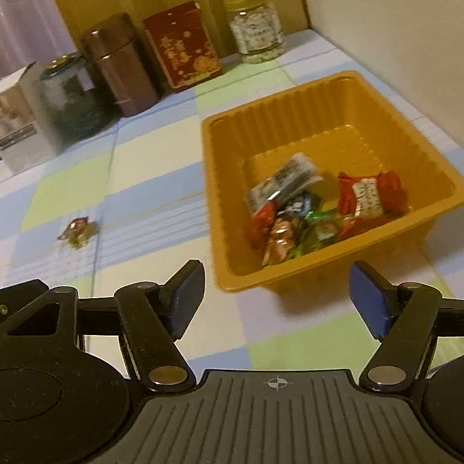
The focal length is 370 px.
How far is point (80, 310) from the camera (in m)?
0.08
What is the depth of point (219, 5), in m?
0.73
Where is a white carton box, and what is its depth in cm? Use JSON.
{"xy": [13, 116], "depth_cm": 60.3}
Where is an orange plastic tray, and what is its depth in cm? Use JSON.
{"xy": [334, 118], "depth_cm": 48.7}
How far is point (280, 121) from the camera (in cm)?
47.9
